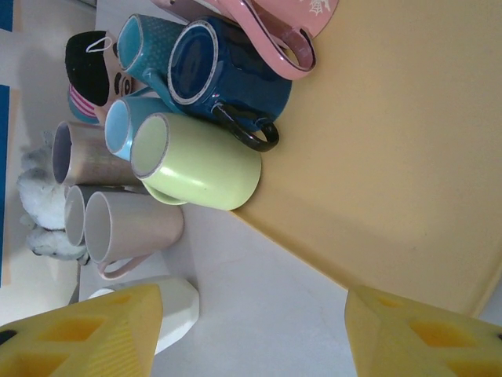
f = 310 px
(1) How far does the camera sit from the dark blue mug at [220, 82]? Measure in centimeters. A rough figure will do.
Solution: around 24 centimeters
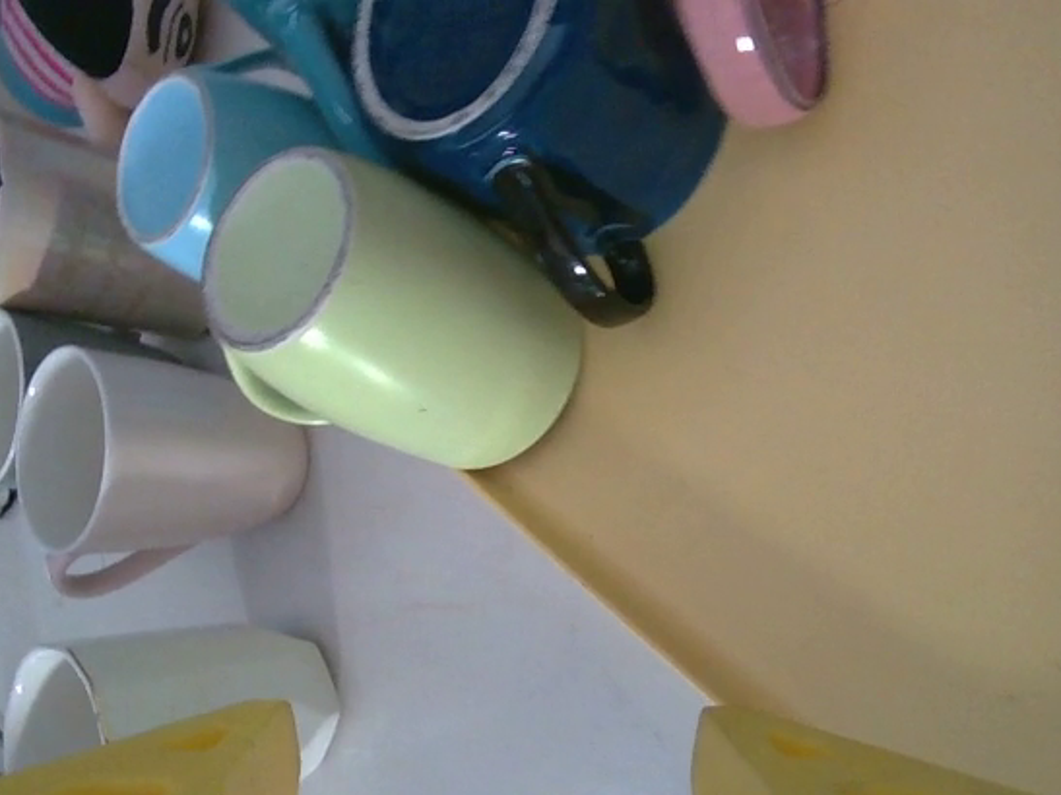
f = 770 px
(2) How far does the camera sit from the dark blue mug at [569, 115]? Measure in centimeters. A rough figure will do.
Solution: around 19 centimeters
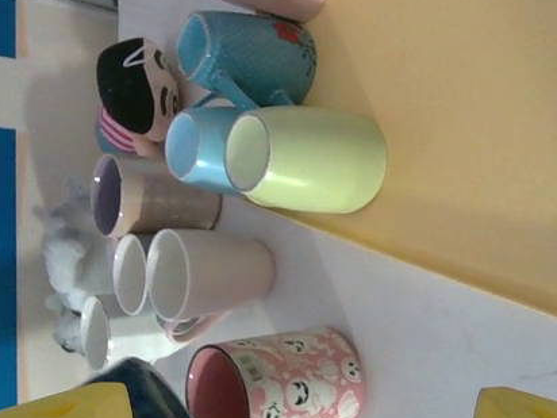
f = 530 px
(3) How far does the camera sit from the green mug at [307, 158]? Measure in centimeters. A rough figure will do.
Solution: around 38 centimeters
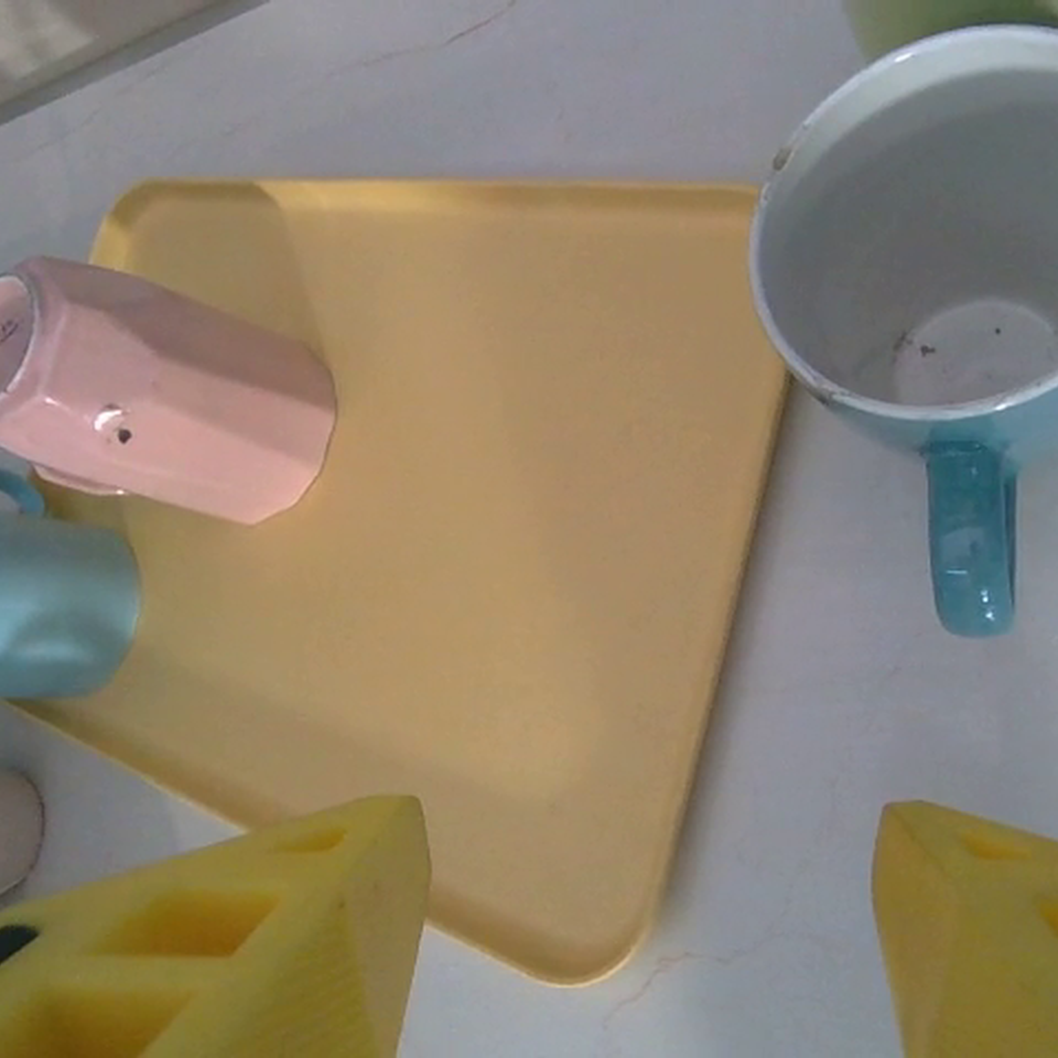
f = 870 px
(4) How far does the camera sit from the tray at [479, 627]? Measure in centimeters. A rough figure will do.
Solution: around 32 centimeters
